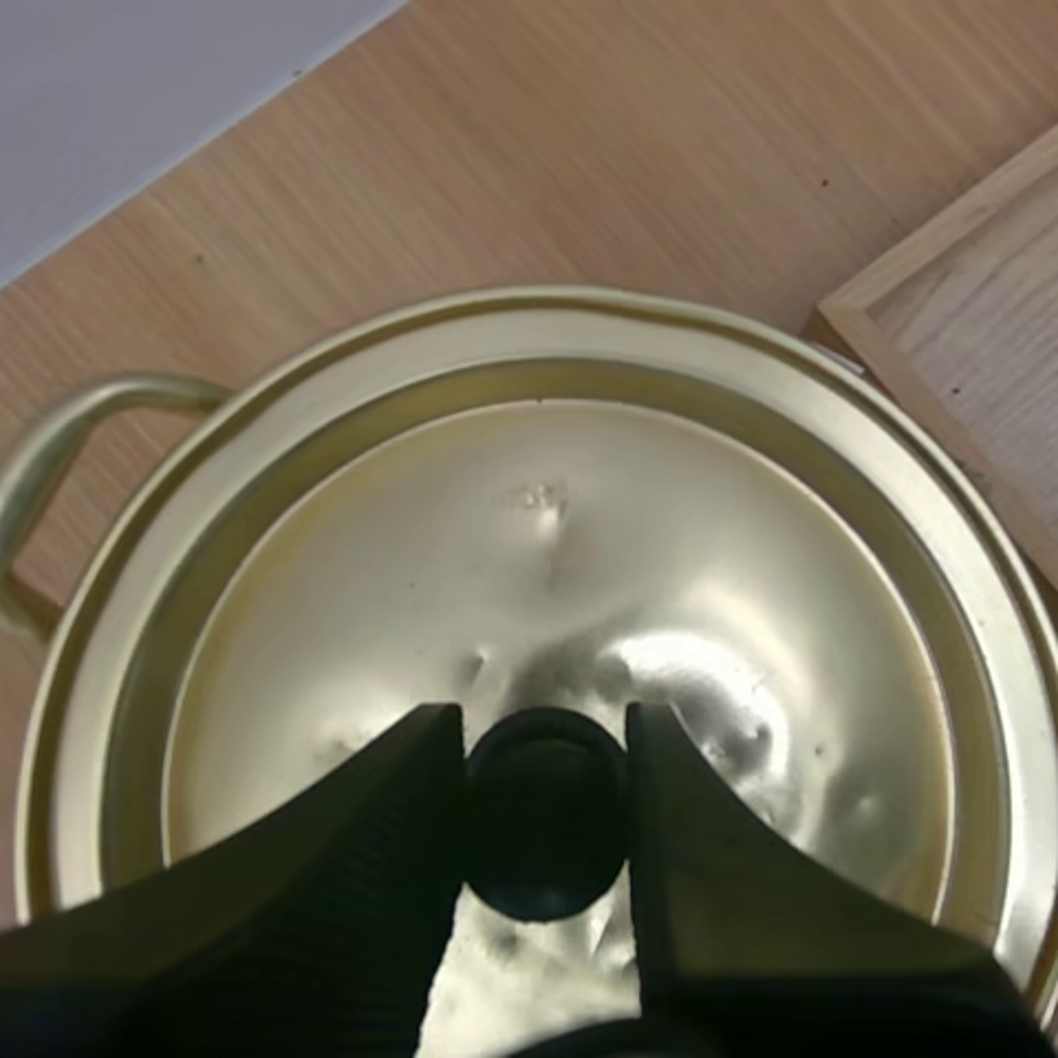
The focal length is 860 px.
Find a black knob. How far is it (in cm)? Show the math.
Pixel: (545, 818)
Endpoints: (541, 923), (551, 709)
Size in pixels = sqrt((551 - 541)^2 + (923 - 709)^2) = 214 px
Physical size: about 2.8 cm
Depth = focal length * physical size / size in pixels = 860 * 2.8 / 214 = 11.3 cm
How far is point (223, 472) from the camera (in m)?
0.143
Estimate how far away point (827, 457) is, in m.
0.150
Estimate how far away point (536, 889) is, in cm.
11.5
